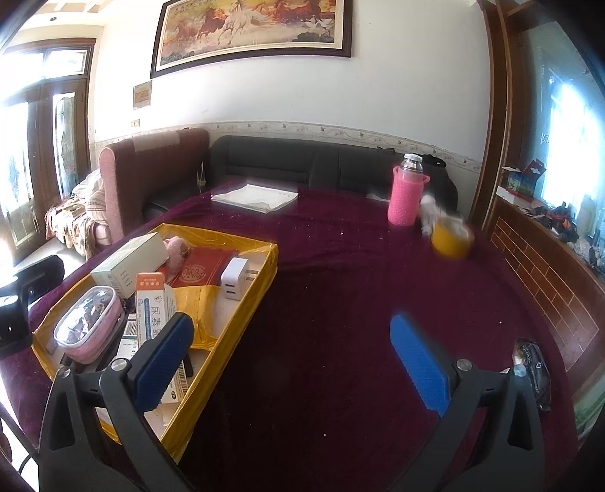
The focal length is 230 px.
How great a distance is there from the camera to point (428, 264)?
1.334 ft

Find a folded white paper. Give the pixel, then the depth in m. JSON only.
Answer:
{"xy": [255, 197], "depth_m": 0.638}

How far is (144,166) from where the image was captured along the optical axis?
1156mm

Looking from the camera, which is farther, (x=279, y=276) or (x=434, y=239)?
(x=434, y=239)

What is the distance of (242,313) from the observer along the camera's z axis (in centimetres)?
23.6

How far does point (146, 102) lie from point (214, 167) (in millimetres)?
1257

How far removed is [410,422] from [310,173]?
4.862 ft

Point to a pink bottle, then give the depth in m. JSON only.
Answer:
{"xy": [407, 197], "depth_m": 0.521}

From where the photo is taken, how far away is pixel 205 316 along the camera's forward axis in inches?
8.35

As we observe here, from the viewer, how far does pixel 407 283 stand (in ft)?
1.149

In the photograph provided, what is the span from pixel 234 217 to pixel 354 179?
1134mm

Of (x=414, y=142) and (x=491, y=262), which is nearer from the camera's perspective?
(x=491, y=262)

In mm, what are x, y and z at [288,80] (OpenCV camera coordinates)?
(-20, -1270, 1426)

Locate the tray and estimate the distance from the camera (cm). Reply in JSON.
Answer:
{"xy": [246, 314], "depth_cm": 24.6}

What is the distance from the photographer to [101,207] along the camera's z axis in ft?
3.730

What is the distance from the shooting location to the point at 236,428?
0.154m

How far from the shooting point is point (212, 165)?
1570mm

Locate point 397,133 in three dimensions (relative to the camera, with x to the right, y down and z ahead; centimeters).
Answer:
(78.8, -85.3, 144.6)

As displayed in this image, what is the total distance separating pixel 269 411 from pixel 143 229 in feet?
1.405

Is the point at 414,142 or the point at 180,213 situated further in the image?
the point at 414,142

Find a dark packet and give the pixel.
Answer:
(533, 363)

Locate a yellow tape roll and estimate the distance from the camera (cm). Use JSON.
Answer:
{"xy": [452, 242], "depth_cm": 43.6}
